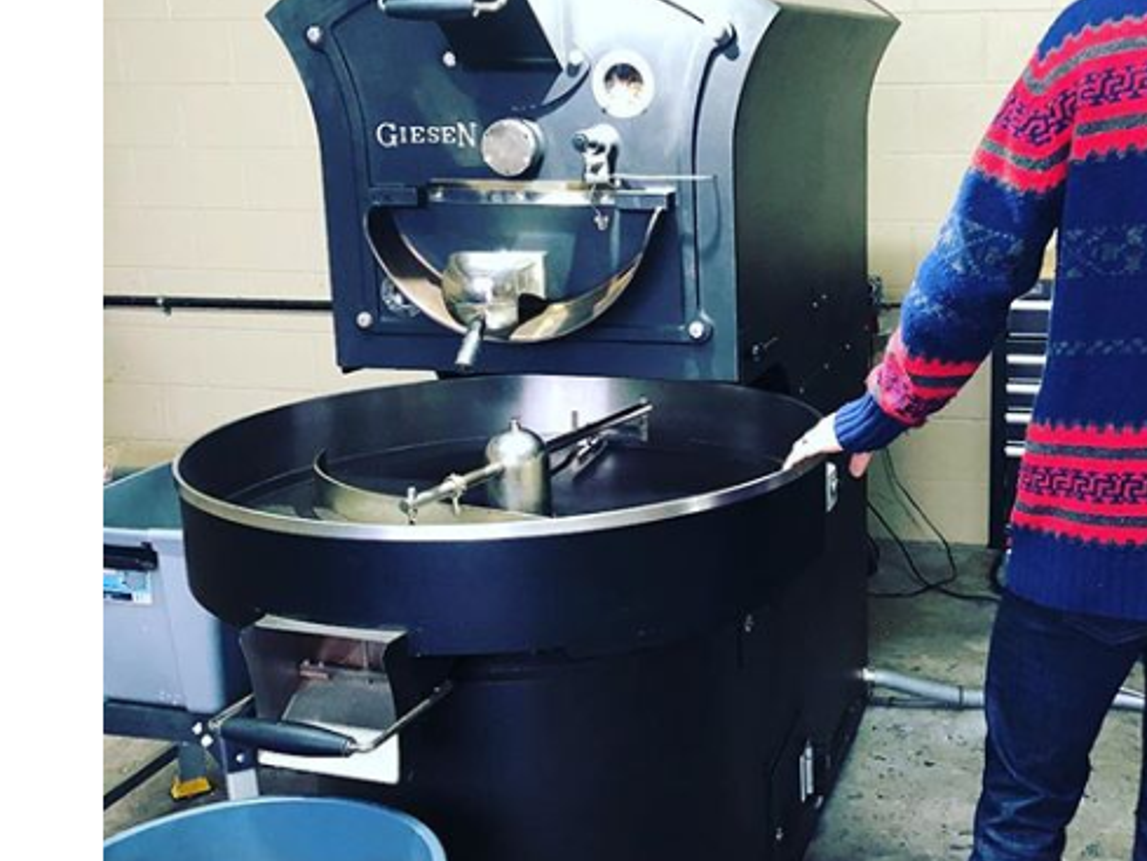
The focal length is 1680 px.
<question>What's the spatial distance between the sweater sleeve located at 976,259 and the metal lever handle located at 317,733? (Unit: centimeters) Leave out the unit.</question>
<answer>84</answer>
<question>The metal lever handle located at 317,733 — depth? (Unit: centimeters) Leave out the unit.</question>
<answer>171</answer>
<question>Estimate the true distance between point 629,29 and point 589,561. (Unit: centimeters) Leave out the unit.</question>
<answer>70</answer>
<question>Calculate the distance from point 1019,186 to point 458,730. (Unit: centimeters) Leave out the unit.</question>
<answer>86</answer>
